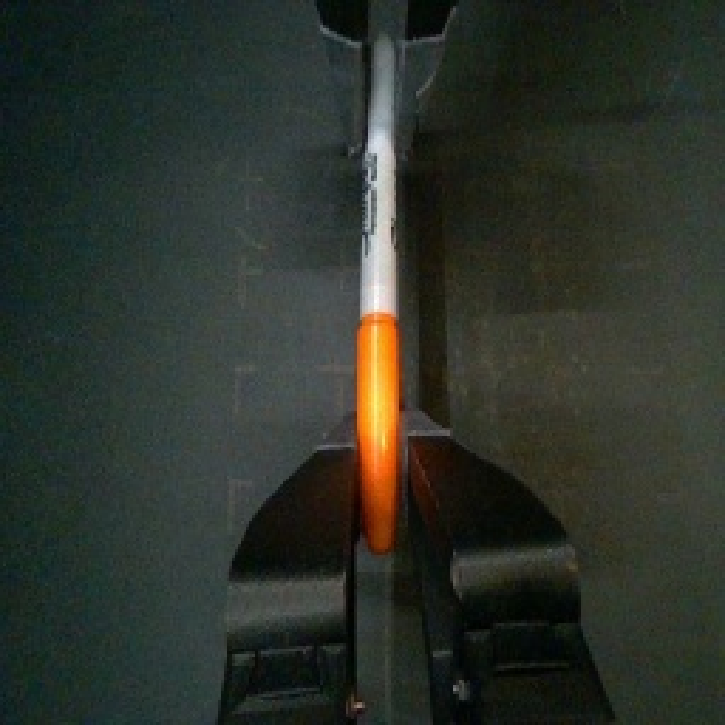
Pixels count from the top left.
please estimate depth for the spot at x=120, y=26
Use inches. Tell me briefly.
The spot at x=120, y=26 lies at roughly 8.8 inches from the camera.
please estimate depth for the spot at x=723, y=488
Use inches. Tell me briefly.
The spot at x=723, y=488 lies at roughly 6.2 inches from the camera.
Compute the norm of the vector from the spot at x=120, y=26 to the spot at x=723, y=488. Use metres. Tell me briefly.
From the spot at x=120, y=26 to the spot at x=723, y=488 it is 0.308 metres.
